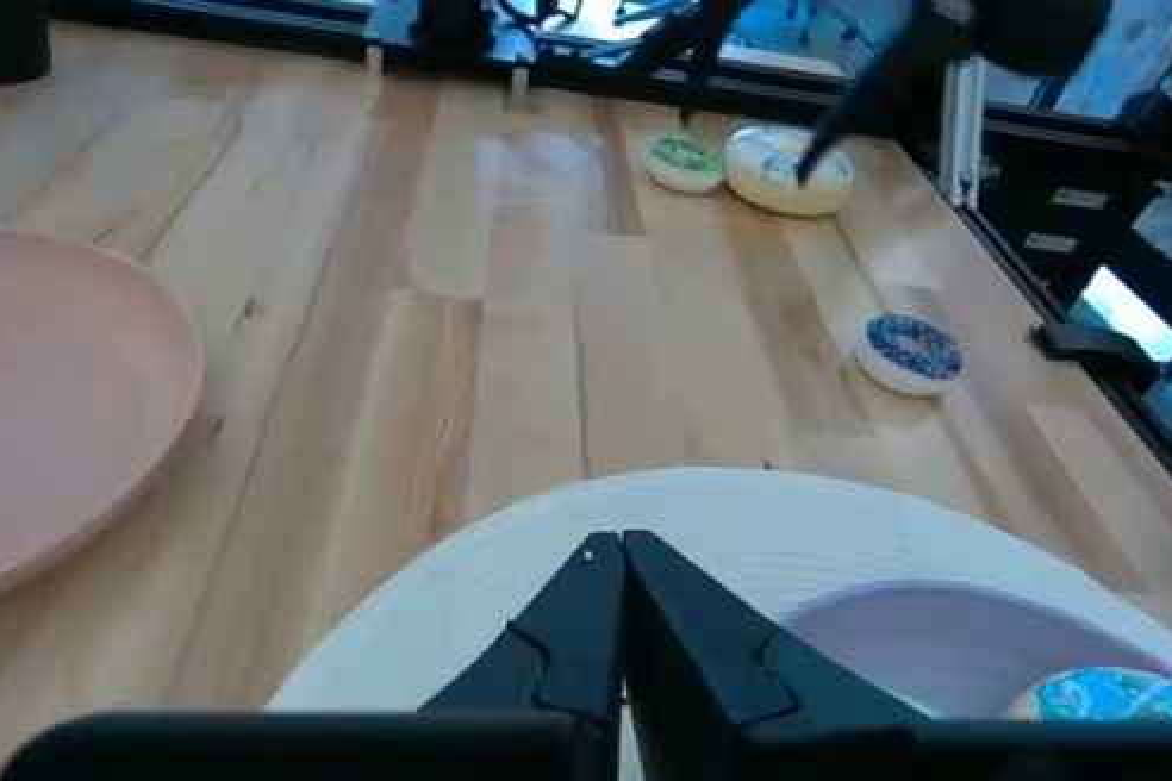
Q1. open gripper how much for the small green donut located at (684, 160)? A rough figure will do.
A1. Approximately 0.05 metres.

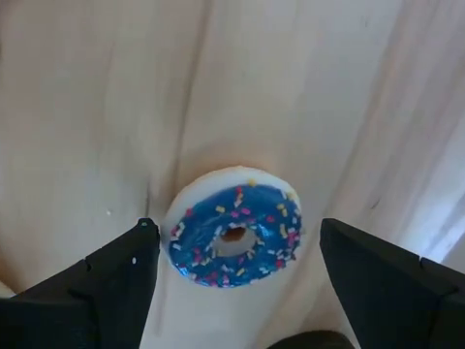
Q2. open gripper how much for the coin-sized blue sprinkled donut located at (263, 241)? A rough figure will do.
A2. Approximately 0.05 metres.

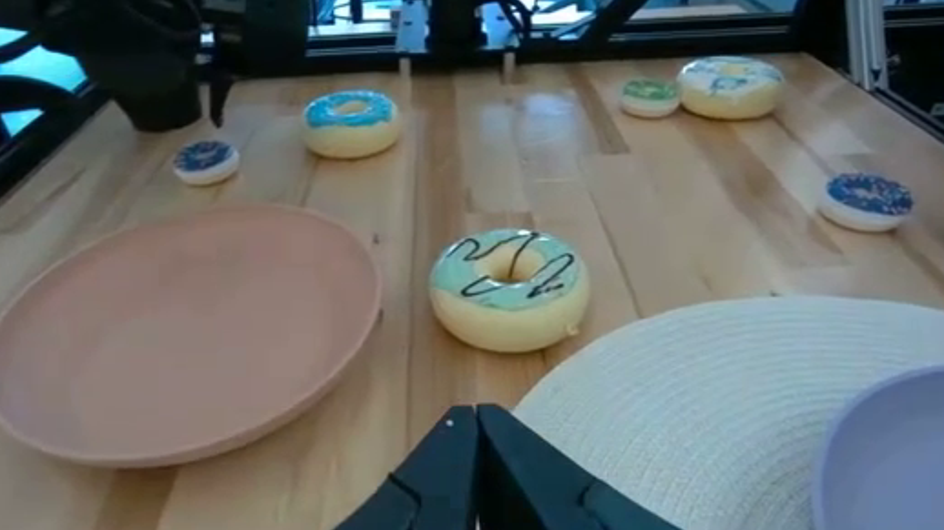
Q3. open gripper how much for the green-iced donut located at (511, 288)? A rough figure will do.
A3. Approximately 0.08 metres.

